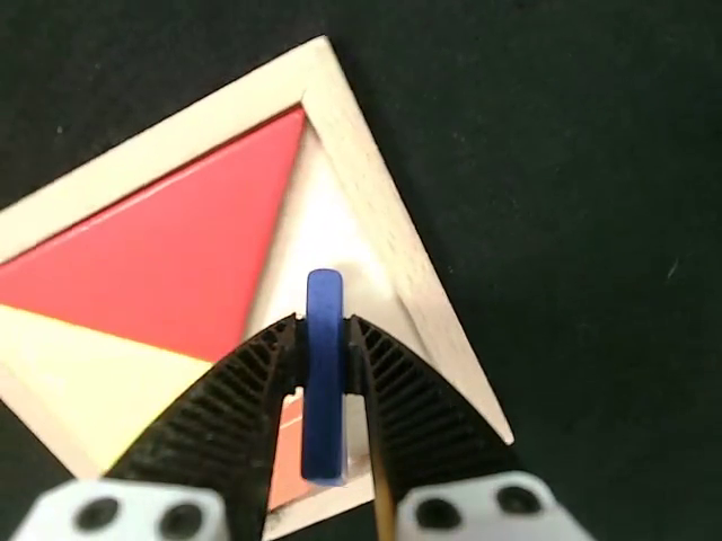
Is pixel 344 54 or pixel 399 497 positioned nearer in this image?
pixel 399 497

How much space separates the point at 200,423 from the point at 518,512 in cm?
5.5

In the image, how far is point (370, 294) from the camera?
0.462ft

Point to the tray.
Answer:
(372, 169)

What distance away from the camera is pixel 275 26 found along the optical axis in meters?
0.117

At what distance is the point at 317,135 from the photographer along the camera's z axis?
0.125m

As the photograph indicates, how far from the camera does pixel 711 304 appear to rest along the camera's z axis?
147 mm

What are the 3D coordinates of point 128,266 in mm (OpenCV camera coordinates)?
(-57, 1, 130)

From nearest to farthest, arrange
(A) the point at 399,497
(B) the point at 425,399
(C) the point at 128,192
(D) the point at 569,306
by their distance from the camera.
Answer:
(A) the point at 399,497, (B) the point at 425,399, (C) the point at 128,192, (D) the point at 569,306

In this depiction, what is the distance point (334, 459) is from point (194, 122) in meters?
0.084

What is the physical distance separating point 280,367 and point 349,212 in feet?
0.145

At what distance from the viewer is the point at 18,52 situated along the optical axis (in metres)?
0.117

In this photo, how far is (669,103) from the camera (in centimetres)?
12.6

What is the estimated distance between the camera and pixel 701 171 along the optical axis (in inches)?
5.20

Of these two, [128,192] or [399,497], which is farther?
[128,192]

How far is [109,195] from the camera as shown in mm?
123

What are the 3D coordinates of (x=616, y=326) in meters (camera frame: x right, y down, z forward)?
(0.075, 0.018, 0.148)

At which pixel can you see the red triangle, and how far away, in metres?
(170,231), 0.127 metres

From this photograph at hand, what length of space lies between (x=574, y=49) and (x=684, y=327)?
0.086 m
